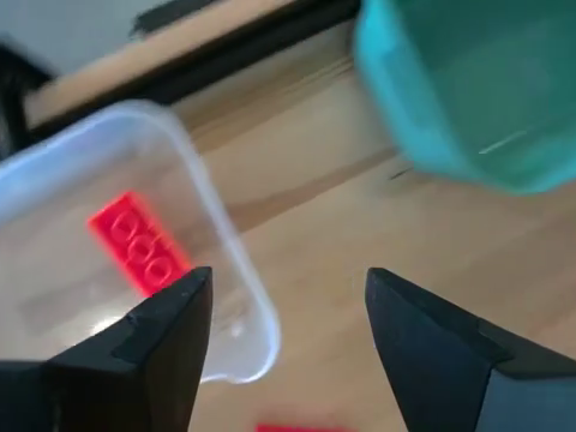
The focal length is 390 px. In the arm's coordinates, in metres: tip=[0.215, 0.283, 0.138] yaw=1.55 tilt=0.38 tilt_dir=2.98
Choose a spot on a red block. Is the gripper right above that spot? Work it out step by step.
Red block: at (139, 244)
Spot straight below the gripper: (265, 254)
Error right in the picture ≈ -0.074 m
Error up in the picture ≈ 0.007 m
Picture right, in the arm's axes = (cos(yaw), sin(yaw)) = (cos(1.55), sin(1.55)) = (0.021, 1.000)
Picture up, in the arm's axes = (-sin(yaw), cos(yaw)) = (-1.000, 0.021)
Move = error right × picture right + error up × picture up = -0.074 × (0.021, 1.000) + 0.007 × (-1.000, 0.021) = (-0.009, -0.074) m
Target = tip + move = (0.215, 0.283) + (-0.009, -0.074) = (0.206, 0.209) m
Distance to move = √((-0.009)² + (-0.074)²) = 0.075 m
Lined up (within 0.02 m)? 0.075 ≥ 0.02, so no
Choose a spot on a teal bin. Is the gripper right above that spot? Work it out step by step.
Teal bin: at (502, 78)
Spot straight below the gripper: (265, 254)
Error right in the picture ≈ 0.158 m
Error up in the picture ≈ 0.116 m
Picture right, in the arm's axes = (cos(yaw), sin(yaw)) = (cos(1.55), sin(1.55)) = (0.021, 1.000)
Picture up, in the arm's axes = (-sin(yaw), cos(yaw)) = (-1.000, 0.021)
Move = error right × picture right + error up × picture up = 0.158 × (0.021, 1.000) + 0.116 × (-1.000, 0.021) = (-0.113, 0.160) m
Target = tip + move = (0.215, 0.283) + (-0.113, 0.160) = (0.102, 0.443) m
Distance to move = √((-0.113)² + 0.160²) = 0.196 m
Lined up (within 0.02 m)? 0.196 ≥ 0.02, so no
